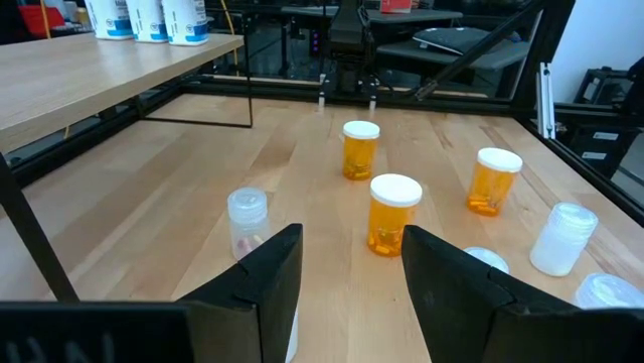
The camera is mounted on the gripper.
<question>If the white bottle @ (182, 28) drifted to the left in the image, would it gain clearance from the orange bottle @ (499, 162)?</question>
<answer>yes</answer>
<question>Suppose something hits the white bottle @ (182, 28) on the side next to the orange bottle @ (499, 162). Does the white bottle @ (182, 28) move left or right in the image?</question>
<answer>left</answer>
